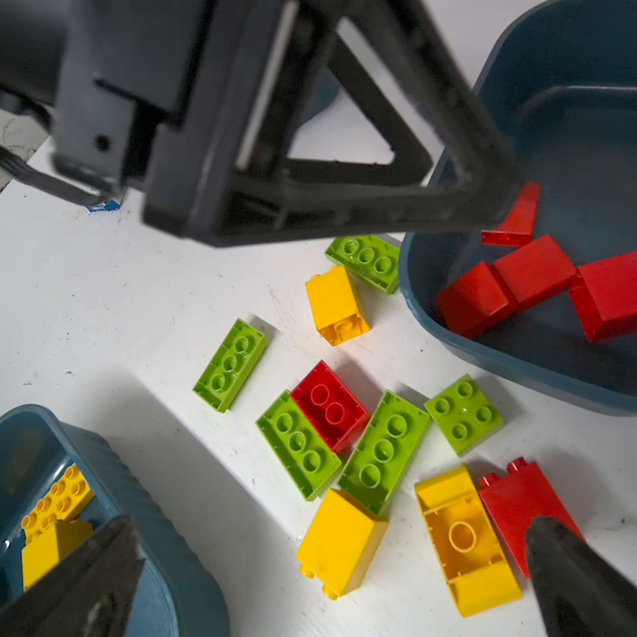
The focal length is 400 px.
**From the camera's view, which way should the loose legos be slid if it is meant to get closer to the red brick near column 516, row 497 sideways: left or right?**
right

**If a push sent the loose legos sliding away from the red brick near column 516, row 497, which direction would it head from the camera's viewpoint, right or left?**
left

